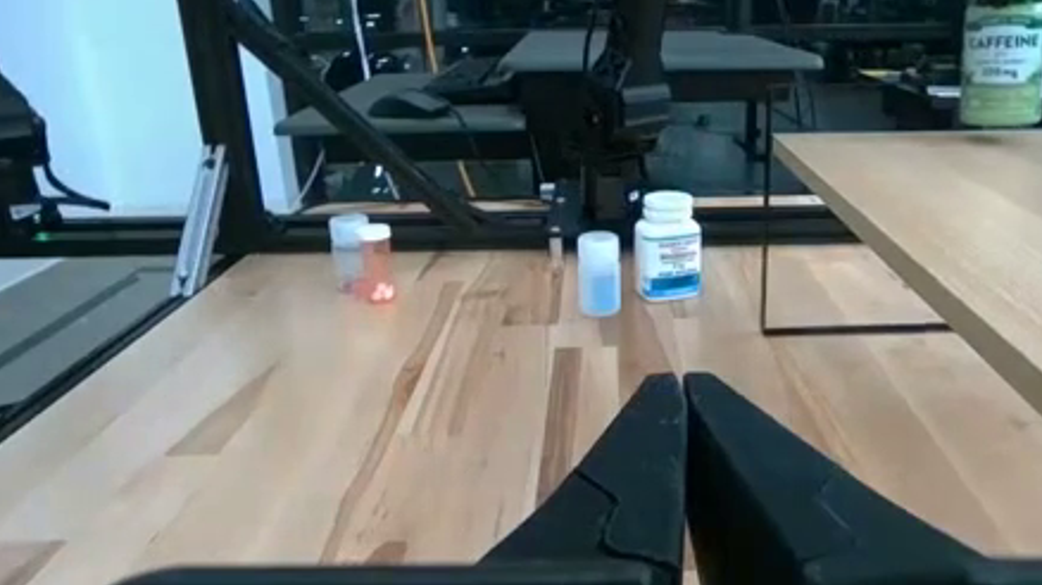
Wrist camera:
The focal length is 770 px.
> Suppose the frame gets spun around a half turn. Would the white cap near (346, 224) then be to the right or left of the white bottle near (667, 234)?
right
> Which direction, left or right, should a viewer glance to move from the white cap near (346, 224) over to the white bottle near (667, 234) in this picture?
right
